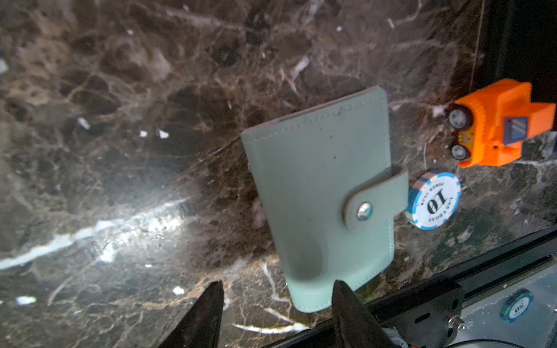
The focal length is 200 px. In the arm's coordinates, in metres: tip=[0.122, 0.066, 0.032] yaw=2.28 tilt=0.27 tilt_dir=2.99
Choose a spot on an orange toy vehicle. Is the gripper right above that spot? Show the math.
Orange toy vehicle: pixel (499, 123)
Spot straight below the gripper: (265, 255)
Error right in the image ≈ 0.125 m
Error up in the image ≈ 0.073 m
Image right, in the arm's axes = (cos(yaw), sin(yaw)) = (cos(2.28), sin(2.28)) = (-0.651, 0.759)
Image up, in the arm's axes = (-sin(yaw), cos(yaw)) = (-0.759, -0.651)
Move = error right × image right + error up × image up = 0.125 × (-0.651, 0.759) + 0.073 × (-0.759, -0.651) = (-0.137, 0.047) m
New position = tip + move = (0.122, 0.066) + (-0.137, 0.047) = (-0.015, 0.113) m
Distance to move = √((-0.137)² + 0.047²) = 0.145 m
Lined up (within 0.02 m)? 0.145 ≥ 0.02, so no
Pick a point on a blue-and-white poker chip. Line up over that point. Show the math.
Blue-and-white poker chip: pixel (432, 200)
Spot straight below the gripper: (265, 255)
Error right in the image ≈ 0.116 m
Error up in the image ≈ 0.026 m
Image right, in the arm's axes = (cos(yaw), sin(yaw)) = (cos(2.28), sin(2.28)) = (-0.651, 0.759)
Image up, in the arm's axes = (-sin(yaw), cos(yaw)) = (-0.759, -0.651)
Move = error right × image right + error up × image up = 0.116 × (-0.651, 0.759) + 0.026 × (-0.759, -0.651) = (-0.095, 0.071) m
New position = tip + move = (0.122, 0.066) + (-0.095, 0.071) = (0.027, 0.137) m
Distance to move = √((-0.095)² + 0.071²) = 0.119 m
Lined up to begin with (within 0.02 m)? 0.119 ≥ 0.02, so no
